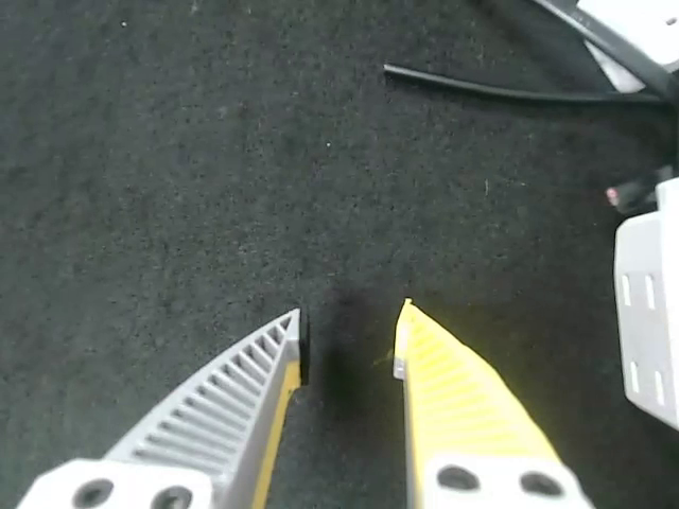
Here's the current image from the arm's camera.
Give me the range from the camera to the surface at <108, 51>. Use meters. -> Estimated at 0.149 m.
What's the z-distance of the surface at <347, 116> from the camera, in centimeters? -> 14.1 cm from the camera.
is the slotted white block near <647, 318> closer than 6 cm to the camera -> No.
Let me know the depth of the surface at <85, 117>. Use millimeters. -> I'd say 148 mm.
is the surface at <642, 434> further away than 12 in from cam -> No.
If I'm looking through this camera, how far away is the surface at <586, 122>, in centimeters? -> It's about 13.5 cm away.
